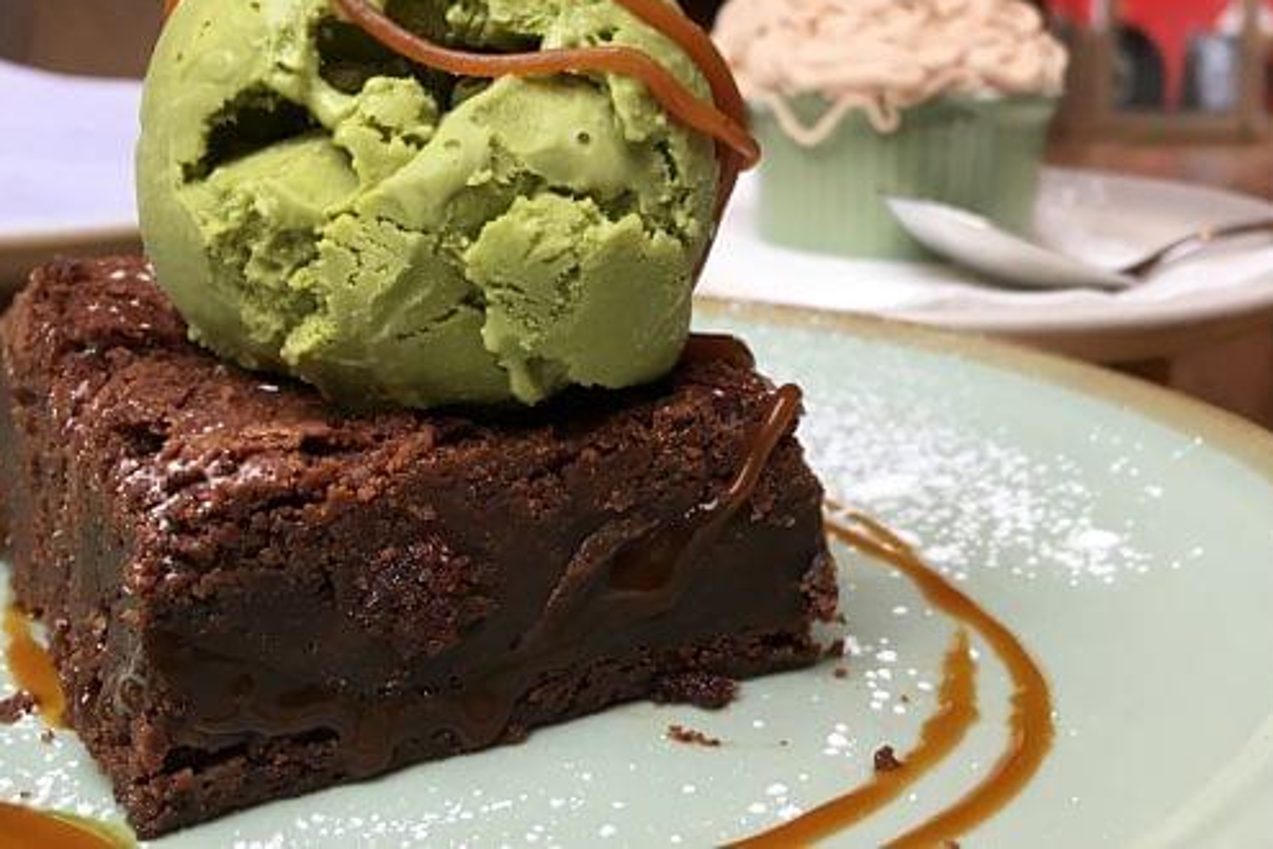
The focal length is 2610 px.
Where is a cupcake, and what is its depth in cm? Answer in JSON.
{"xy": [888, 86], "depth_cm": 49.0}
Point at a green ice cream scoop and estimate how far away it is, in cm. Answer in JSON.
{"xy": [420, 181], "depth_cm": 27.9}
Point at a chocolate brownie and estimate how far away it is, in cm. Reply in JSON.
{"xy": [374, 551], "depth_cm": 27.6}
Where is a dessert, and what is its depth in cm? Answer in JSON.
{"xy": [420, 364], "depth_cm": 28.6}
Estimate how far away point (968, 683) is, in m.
0.284
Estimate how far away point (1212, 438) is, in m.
0.326
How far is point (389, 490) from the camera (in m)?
0.276
